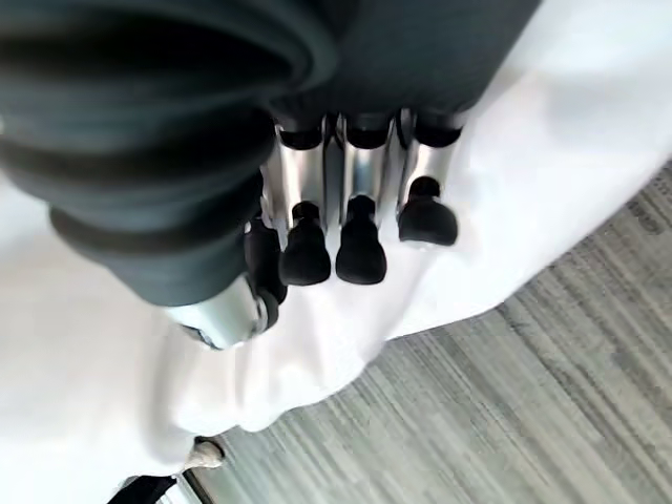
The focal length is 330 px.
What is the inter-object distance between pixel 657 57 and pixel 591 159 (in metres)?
0.04

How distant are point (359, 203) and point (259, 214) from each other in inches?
1.42

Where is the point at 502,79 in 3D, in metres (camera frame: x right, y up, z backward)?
(0.079, 0.081, -0.142)

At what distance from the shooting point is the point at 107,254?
61 mm

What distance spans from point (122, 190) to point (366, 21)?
2.08 inches

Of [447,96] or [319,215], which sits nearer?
[447,96]

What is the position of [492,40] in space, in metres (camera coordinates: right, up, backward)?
(0.038, 0.049, -0.072)

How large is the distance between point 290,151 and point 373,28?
4.5 centimetres

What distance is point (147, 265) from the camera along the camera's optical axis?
64 mm

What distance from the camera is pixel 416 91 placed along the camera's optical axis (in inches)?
3.29

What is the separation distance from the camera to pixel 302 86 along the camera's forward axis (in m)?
0.07

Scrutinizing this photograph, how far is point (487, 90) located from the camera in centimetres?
14.5

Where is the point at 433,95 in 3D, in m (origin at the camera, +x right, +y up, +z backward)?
(0.029, 0.045, -0.085)

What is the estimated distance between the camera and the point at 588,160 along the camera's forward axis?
157 mm

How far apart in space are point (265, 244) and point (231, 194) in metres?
0.05

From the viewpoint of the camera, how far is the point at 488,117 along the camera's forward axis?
152mm

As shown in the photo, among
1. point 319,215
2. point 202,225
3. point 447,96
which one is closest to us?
point 202,225

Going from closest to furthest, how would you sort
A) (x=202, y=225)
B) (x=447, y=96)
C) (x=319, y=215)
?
(x=202, y=225), (x=447, y=96), (x=319, y=215)

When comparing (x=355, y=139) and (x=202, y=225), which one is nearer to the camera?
(x=202, y=225)

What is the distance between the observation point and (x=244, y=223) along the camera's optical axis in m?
0.07

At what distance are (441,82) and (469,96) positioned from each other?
13 mm

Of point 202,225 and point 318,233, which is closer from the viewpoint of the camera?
point 202,225

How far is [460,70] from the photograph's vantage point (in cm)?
7.8
